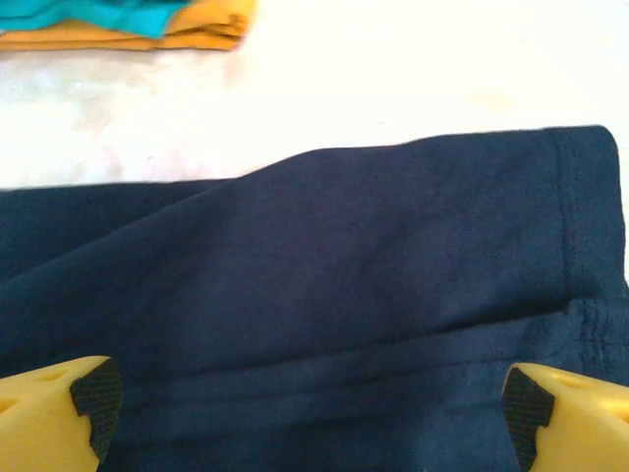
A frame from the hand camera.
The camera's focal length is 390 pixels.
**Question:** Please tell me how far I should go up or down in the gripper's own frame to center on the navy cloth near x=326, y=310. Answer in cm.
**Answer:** down 3.5

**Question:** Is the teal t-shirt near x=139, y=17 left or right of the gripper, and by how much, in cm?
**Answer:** left 9.9

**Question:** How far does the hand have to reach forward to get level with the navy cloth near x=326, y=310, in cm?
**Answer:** 7.6

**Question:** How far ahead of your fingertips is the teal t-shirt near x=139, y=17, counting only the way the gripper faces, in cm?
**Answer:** 18.2

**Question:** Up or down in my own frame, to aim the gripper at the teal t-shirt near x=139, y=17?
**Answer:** up

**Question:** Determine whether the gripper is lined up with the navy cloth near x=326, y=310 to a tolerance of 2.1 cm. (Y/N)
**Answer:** N

